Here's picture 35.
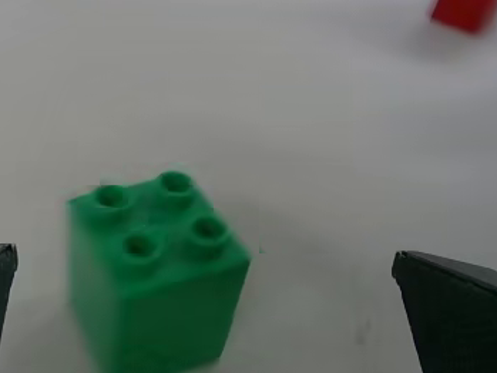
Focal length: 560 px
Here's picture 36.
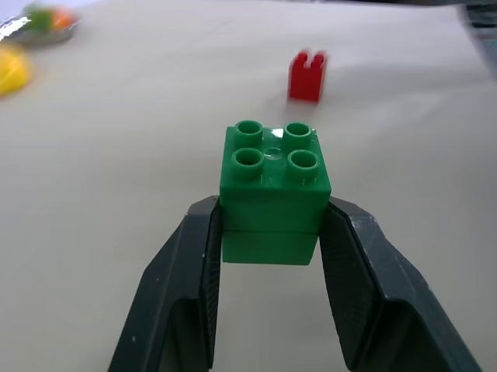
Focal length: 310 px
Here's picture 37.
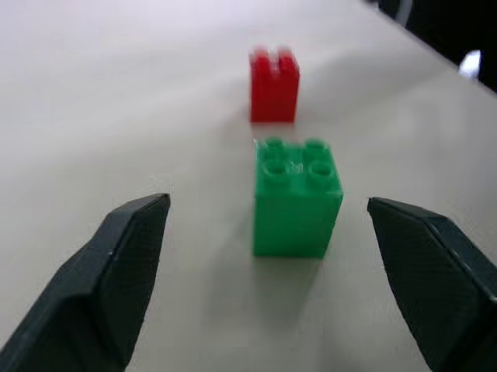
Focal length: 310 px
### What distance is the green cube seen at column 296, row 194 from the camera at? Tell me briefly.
Its depth is about 4.3 inches.

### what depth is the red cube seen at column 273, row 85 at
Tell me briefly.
Roughly 7.8 inches from the viewpoint.

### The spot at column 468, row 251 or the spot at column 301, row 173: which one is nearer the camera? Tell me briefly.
The spot at column 468, row 251, by the look of it.

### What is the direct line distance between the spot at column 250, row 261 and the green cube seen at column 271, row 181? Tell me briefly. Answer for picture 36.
I'd say 1.3 inches.

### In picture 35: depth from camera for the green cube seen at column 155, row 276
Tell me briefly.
Approximately 4.3 inches.

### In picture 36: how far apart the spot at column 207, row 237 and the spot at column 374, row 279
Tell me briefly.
My estimate is 1.5 inches.

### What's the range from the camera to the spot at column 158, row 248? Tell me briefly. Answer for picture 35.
4.4 inches.

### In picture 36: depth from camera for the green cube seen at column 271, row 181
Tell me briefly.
Its depth is about 3.4 inches.

